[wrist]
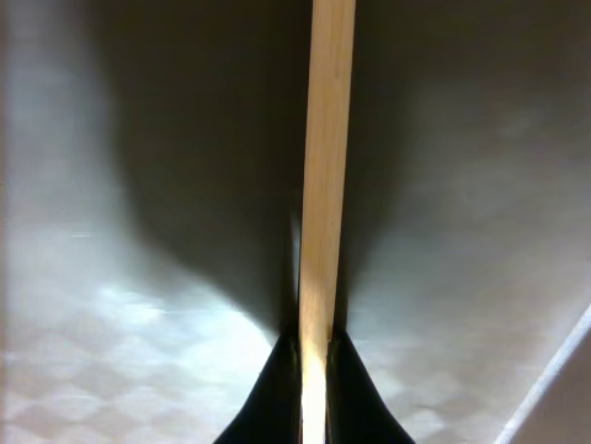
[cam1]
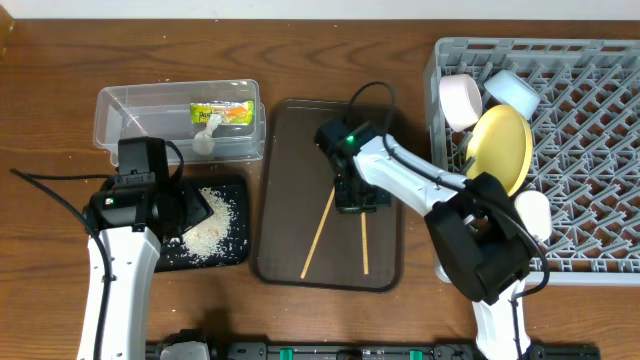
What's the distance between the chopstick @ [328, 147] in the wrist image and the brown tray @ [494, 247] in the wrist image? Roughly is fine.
0.04 meters.
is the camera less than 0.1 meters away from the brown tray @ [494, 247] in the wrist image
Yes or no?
Yes.
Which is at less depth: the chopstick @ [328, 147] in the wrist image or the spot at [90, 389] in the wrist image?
The chopstick @ [328, 147] in the wrist image.
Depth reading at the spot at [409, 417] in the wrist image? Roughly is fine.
0.12 meters.
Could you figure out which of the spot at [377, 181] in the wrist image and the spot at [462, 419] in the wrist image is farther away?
The spot at [462, 419] in the wrist image.
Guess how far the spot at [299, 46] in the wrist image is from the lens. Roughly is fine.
0.06 meters.
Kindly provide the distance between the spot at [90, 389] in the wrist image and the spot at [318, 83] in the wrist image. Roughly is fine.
0.09 meters.
